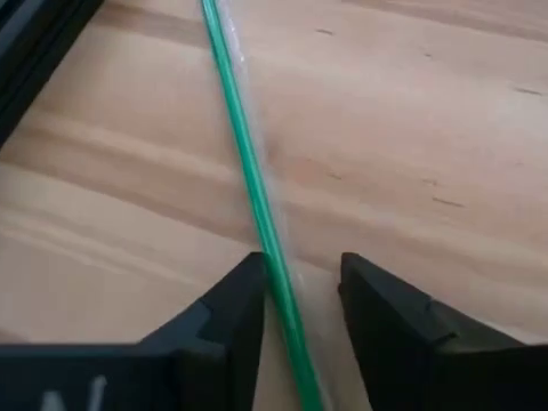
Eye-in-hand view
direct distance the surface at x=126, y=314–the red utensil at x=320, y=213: Red utensil not visible
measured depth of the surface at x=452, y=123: 125 millimeters
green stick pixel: x=274, y=280
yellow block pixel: Can't see any yellow block
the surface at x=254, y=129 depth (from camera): 125 millimeters
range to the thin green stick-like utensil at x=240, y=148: 121 millimeters
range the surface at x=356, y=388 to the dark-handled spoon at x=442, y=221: Not in this picture
